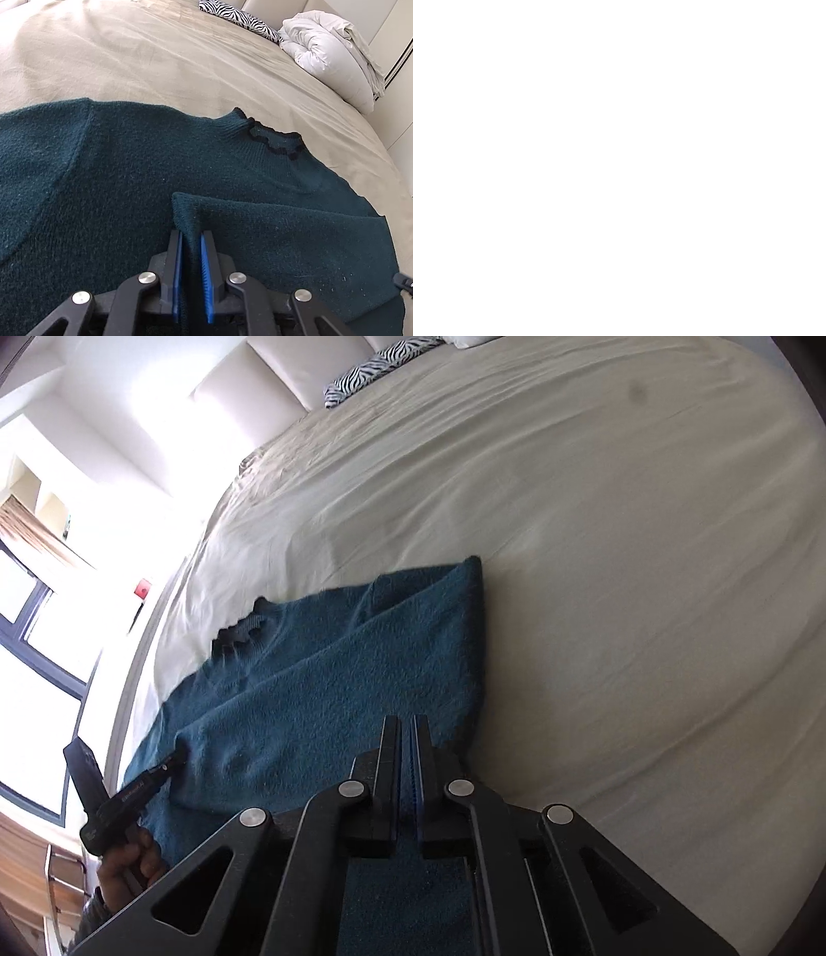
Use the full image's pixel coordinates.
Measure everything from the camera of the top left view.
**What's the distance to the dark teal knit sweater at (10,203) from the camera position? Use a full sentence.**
The estimated depth of the dark teal knit sweater at (10,203) from the camera is 3 inches.

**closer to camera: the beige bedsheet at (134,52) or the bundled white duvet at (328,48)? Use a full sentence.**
Out of the beige bedsheet at (134,52) and the bundled white duvet at (328,48), closest to the camera is the beige bedsheet.

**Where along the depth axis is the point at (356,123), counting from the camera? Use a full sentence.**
The picture puts the point at (356,123) at a depth of 29 inches.

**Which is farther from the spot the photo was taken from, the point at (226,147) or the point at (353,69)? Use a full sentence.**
Seen from the camera, of the point at (226,147) and the point at (353,69) the further one is the point at (353,69).

